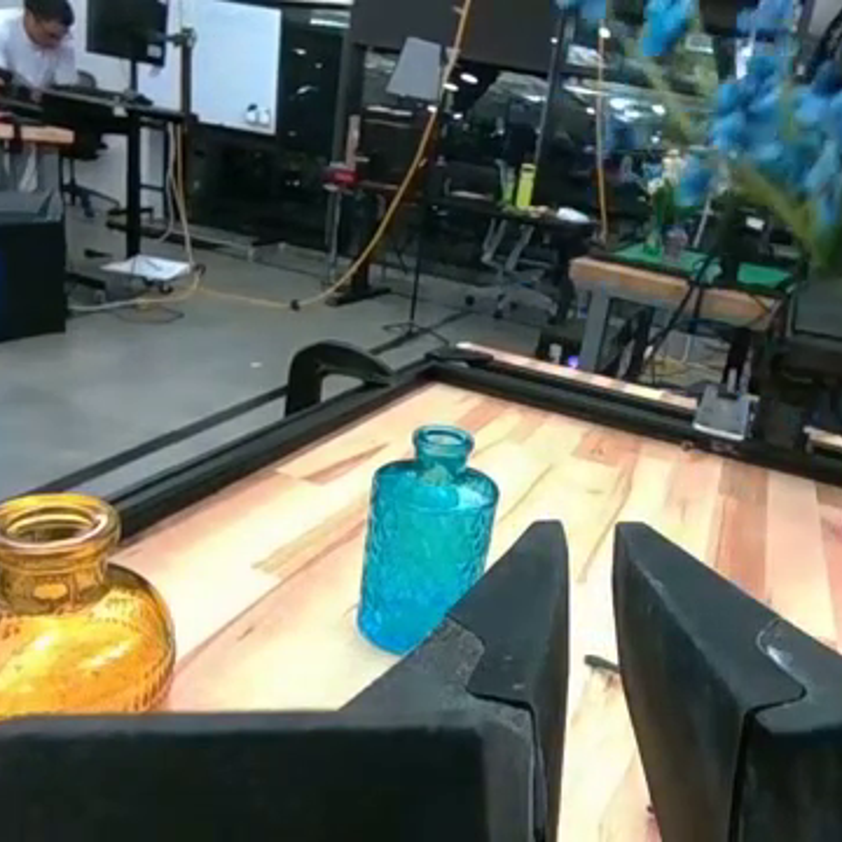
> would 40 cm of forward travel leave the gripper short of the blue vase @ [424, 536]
no
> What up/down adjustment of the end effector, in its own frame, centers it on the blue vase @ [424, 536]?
11.2 cm down
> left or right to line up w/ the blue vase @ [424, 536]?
left
